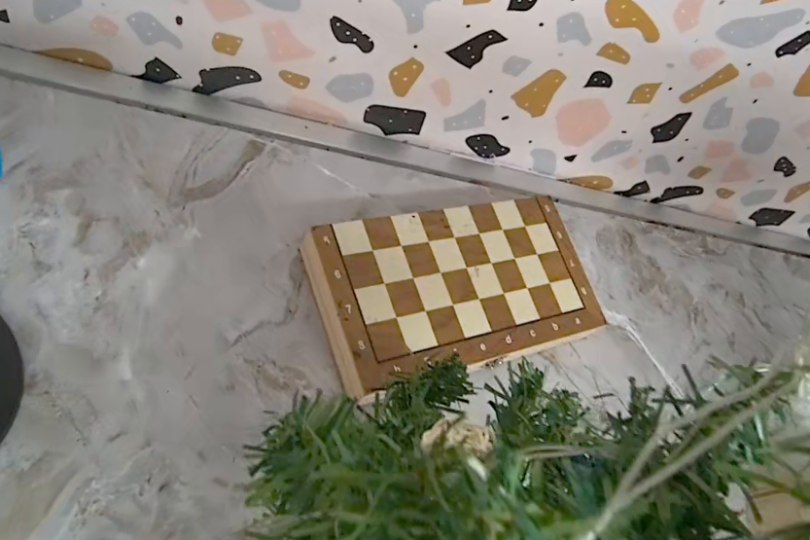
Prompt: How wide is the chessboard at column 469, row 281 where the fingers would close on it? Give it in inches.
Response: 4.7 inches wide.

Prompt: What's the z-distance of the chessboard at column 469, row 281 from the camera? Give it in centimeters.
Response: Its depth is about 50.6 centimeters.

